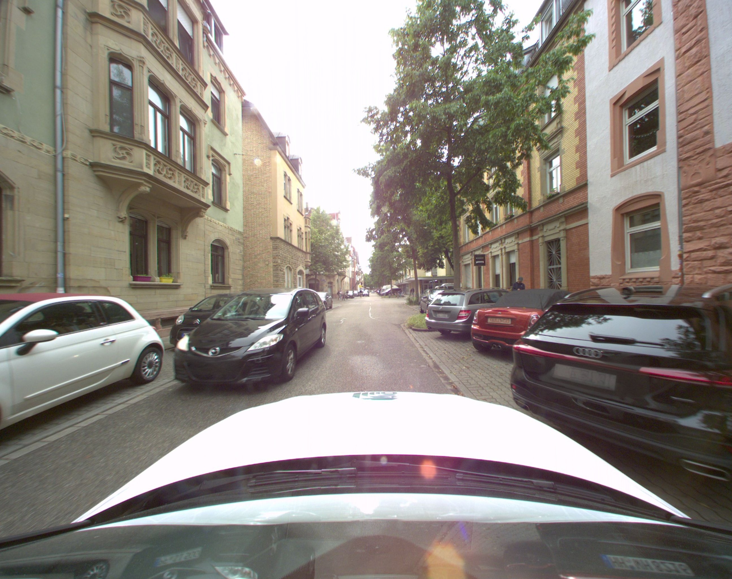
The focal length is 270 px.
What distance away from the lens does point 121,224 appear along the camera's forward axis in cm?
741

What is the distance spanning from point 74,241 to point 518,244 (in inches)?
670

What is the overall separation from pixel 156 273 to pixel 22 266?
3.18 meters

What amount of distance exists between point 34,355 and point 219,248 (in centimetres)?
1139

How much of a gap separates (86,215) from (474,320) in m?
9.48

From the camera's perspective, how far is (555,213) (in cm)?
1196

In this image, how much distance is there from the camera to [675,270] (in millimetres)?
7210

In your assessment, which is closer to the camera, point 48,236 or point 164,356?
point 164,356

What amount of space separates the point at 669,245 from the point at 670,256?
0.90 feet

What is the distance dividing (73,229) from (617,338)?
32.1 ft

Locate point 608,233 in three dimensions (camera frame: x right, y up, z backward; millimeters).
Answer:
(8044, 1806, -9269)

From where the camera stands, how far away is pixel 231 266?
13543 millimetres

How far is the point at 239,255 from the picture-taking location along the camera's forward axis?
47.0ft

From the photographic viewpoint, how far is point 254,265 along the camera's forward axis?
20337 mm

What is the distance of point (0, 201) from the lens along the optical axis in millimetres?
5350

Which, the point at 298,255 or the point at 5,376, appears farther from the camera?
the point at 298,255

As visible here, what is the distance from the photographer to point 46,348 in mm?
3043

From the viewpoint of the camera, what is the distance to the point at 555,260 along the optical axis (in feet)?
40.3

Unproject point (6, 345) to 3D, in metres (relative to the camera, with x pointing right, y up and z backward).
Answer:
(-3.65, -0.56, -2.74)

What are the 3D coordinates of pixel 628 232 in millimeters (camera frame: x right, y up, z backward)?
(8299, 1744, -8821)

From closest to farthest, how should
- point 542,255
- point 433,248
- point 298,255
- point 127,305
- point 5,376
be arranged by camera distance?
1. point 5,376
2. point 127,305
3. point 542,255
4. point 298,255
5. point 433,248

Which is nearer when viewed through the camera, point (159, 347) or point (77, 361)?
point (77, 361)

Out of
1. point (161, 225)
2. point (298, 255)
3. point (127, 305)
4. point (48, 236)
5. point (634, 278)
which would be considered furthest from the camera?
point (298, 255)
